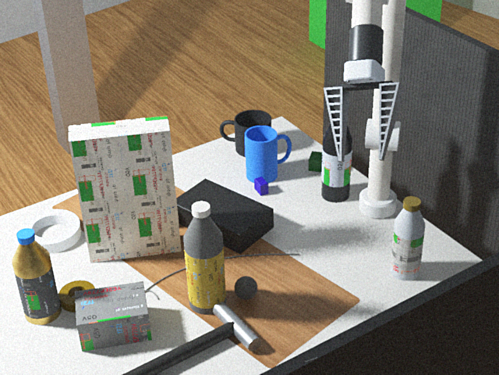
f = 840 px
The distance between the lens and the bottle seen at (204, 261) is 1.41 metres.
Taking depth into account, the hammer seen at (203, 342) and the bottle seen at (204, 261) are 0.13 metres apart.
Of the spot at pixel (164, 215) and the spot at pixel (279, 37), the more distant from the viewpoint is the spot at pixel (279, 37).
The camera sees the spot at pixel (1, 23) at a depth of 4.22 metres.
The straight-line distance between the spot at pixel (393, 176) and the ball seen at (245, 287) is 0.63 metres.
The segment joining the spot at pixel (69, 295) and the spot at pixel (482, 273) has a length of 0.73 metres.
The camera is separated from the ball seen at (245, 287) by 1.49 metres.
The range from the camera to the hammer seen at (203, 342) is 1.40 metres.
